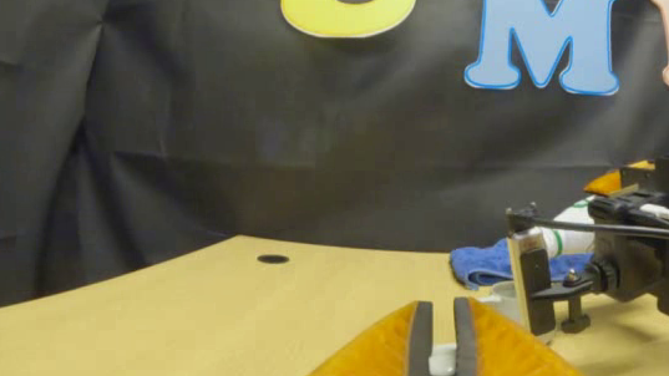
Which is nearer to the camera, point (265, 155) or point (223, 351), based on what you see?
point (223, 351)

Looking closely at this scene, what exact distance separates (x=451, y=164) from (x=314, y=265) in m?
0.344

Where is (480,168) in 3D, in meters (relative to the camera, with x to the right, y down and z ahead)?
(0.285, -0.040, 0.758)

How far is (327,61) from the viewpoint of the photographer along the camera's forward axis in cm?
77.1

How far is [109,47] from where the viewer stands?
779 mm

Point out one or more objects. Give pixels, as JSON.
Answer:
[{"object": "teapot lid", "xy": [444, 360]}]

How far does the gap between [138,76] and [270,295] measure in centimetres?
61.3

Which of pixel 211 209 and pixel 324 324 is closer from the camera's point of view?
pixel 324 324

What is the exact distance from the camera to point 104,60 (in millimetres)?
778

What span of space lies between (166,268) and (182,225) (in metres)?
0.266

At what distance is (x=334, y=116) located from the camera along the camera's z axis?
0.786m

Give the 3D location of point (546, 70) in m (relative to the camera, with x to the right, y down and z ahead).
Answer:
(0.422, -0.267, 0.700)

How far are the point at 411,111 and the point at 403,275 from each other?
357mm

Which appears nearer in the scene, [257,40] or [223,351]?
[223,351]

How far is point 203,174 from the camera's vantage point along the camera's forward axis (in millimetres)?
836

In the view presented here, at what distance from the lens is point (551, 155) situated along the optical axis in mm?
725

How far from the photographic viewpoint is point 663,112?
657mm

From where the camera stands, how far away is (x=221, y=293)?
1.739ft
